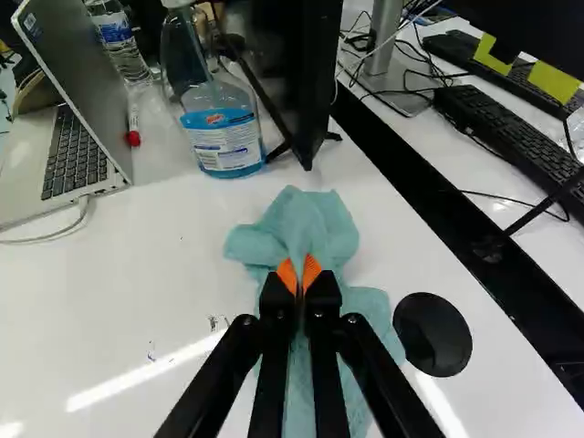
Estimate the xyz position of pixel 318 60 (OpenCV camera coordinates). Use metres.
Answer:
(0.017, -0.162, 0.212)

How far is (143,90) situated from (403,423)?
0.700 metres

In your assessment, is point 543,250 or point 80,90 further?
point 543,250

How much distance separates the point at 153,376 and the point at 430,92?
2.223 feet

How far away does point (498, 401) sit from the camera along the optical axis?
0.218m

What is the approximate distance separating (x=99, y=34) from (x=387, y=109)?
0.581 m

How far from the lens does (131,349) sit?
24.1cm

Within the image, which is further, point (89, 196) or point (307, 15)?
point (89, 196)

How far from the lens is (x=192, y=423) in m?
0.079

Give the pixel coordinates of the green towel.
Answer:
(306,219)

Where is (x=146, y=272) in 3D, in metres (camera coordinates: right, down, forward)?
(-0.202, 0.060, 0.286)

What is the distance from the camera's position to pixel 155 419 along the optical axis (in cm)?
21.0

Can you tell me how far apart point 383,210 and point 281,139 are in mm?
233

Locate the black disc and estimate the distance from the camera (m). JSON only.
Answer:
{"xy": [432, 333], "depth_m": 0.251}

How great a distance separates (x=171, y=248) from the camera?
30.4cm

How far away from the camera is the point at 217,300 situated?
0.270 meters

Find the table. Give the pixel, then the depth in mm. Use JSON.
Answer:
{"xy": [82, 314], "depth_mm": 257}

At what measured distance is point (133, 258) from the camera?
0.295 m

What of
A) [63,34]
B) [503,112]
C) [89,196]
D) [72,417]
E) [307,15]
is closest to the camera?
[307,15]

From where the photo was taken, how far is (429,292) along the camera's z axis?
275 millimetres
